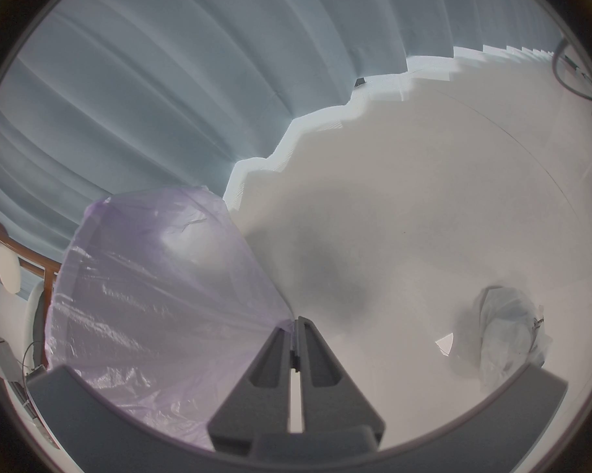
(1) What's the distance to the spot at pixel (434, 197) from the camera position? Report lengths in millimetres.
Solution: 179 millimetres.
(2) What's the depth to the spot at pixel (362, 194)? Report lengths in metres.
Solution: 0.239 metres.
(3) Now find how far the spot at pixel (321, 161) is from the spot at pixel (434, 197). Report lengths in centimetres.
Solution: 20.7 centimetres.
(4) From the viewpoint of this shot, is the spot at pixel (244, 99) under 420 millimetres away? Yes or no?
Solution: Yes.
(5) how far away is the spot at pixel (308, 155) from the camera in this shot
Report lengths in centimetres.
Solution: 33.0 centimetres.
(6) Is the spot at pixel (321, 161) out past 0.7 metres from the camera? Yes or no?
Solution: No.
